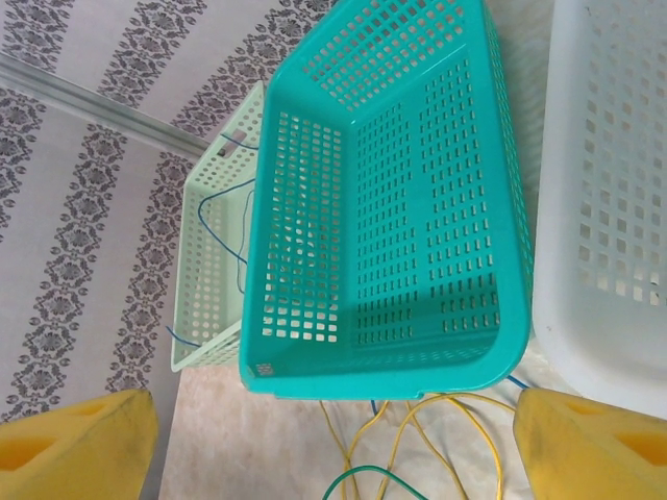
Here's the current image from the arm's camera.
distance camera the spot at pixel x=328, y=79
453mm.
What's the straight distance from the teal basket seen at x=386, y=208 over to the spot at pixel x=554, y=318?
260mm.
Depth to the teal basket seen at x=386, y=208, please.
417mm.
Find the distance between the spot at pixel x=396, y=74 and the camera.
430mm.
From the camera's point of view, is the spot at pixel x=58, y=455 or the spot at pixel x=39, y=176 farther away?
The spot at pixel x=39, y=176.
Need the farther of the spot at pixel x=554, y=318 and the spot at pixel x=121, y=179 from the camera.
The spot at pixel x=121, y=179.
So how far away from us is the spot at pixel x=425, y=386 in this picture?
213mm.
